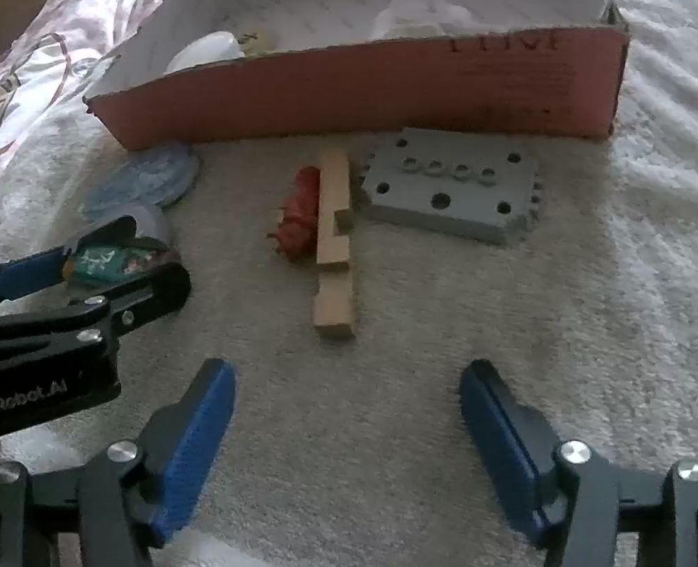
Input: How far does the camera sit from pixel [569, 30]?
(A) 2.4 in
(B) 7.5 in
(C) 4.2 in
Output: C
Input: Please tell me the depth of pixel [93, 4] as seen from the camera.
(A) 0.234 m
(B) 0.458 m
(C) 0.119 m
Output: B
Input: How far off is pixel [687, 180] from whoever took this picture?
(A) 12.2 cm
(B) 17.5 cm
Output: A
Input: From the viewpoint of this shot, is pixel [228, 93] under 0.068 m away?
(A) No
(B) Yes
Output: A
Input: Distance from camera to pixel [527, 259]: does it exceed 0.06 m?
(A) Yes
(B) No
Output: A
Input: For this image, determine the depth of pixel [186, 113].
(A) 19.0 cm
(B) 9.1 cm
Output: A
